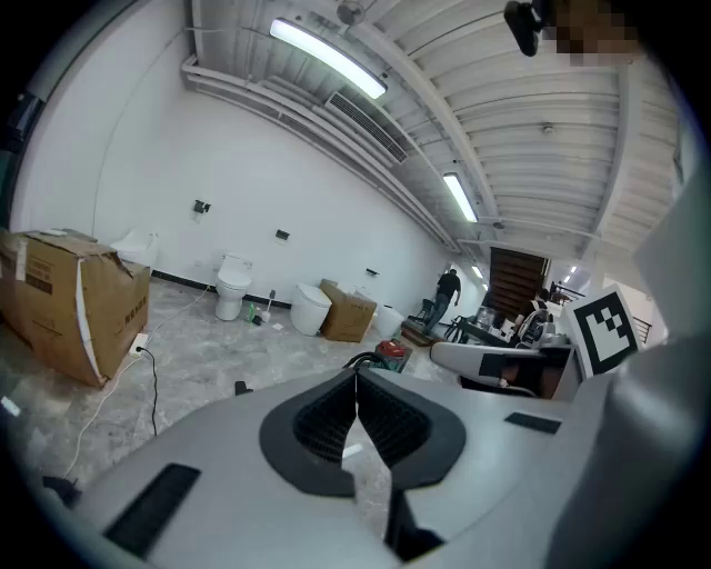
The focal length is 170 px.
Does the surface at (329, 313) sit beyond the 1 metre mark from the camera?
Yes

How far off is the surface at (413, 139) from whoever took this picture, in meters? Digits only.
1.75

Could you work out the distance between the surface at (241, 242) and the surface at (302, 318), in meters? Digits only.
1.31

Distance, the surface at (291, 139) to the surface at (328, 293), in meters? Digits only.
2.29

